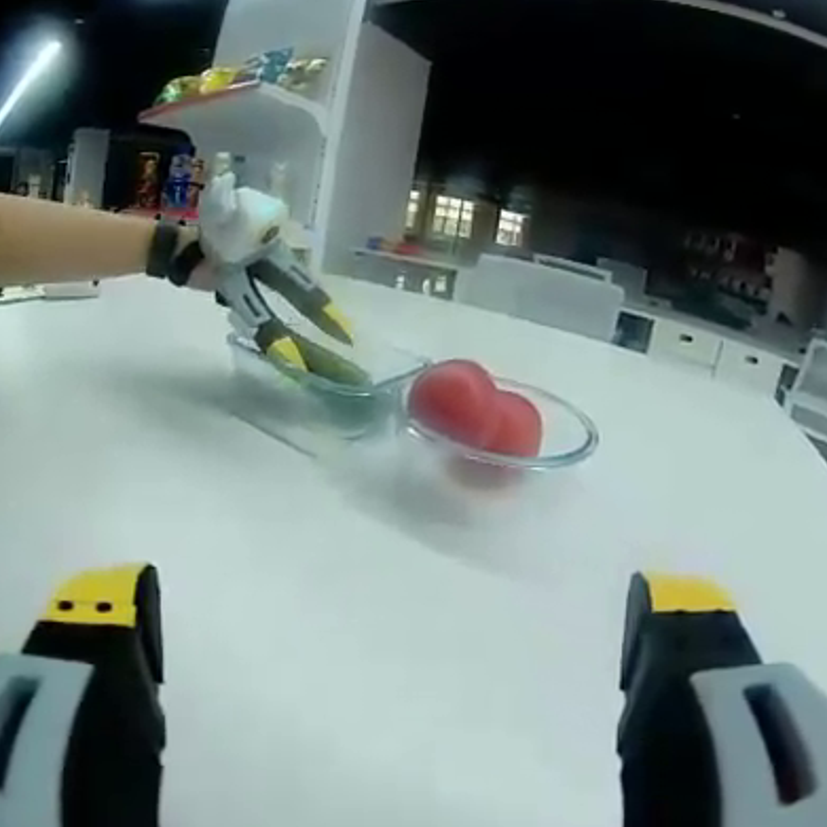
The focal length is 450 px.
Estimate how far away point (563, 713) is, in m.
0.150
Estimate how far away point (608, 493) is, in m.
0.357
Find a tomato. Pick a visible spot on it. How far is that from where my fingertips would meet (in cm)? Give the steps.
Where the fingertips would meet: at (429, 541), depth ≈ 12.8 cm
Tomato: at (455, 392), depth ≈ 29.5 cm
Forward = object depth − fingertip depth = 29.5 − 12.8 = 16.7 cm
Right of the fingertips ≈ 3.1 cm
Down from the fingertips ≈ -3.4 cm
Distance = √(forward² + right² + down²) = √(16.7² + 3.1² + (-3.4)²) = 17.3 cm
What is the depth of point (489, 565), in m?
0.259
